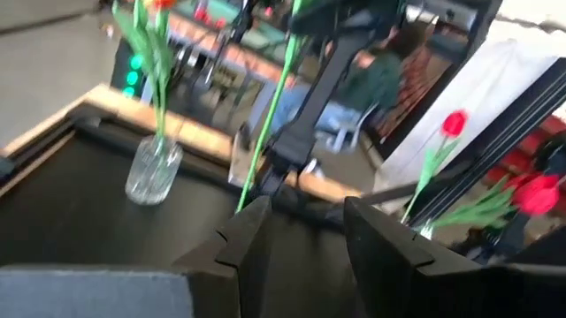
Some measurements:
Question: please estimate depth for the spot at <212, 69>
A rough figure will do.
Answer: Approx. 240 cm

Question: Given the spot at <126, 164> and the spot at <129, 49>, return the one farther from the camera.
Answer: The spot at <129, 49>

Question: Between the spot at <446, 111> and the spot at <382, 155>, what's closest to the camera?
Answer: The spot at <446, 111>

Question: Tell me the distance from the camera to the spot at <51, 177>. A rough figure will do.
Answer: Approx. 40 cm

Question: Estimate how far from the lens the spot at <530, 201> is. A rough figure will do.
Answer: Approx. 33 cm

Question: distance between the spot at <126, 164> and the spot at <530, 201>? A rough figure will do.
Answer: Approx. 58 cm

Question: Please compute the straight-line distance between the spot at <51, 177> and the spot at <446, 111>. A rough figure will do.
Answer: Approx. 313 cm

Question: Roughly how far is the spot at <212, 69> from the spot at <129, 49> in the actual scene? A rough figure will do.
Answer: Approx. 72 cm

